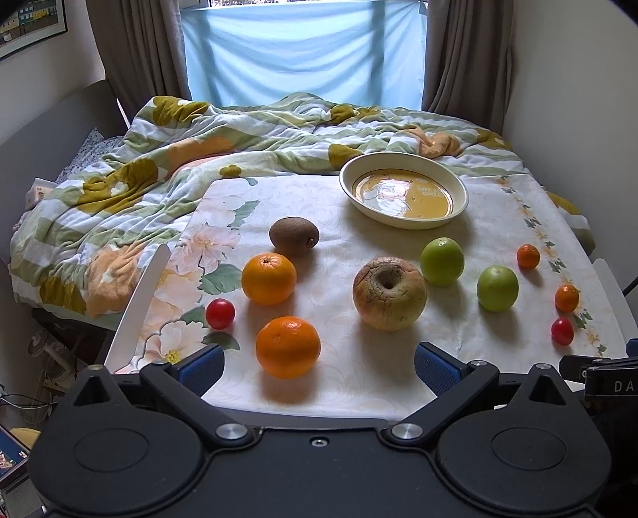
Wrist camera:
Of the two sideways gaps around the red tomato at (220,312), is the gap to the left border the larger one?
no
Would it be wrong to call the red tomato at (220,312) the smaller one compared with the orange at (286,344)?
no
Measuring sideways from the red tomato at (220,312), which edge of the frame, left or right, could a ruler reach only in the longest distance?
right
Someone mistakenly called the smaller of these two the bigger one. Which did they call bigger, the orange at (286,344) or the red tomato at (220,312)?
the red tomato
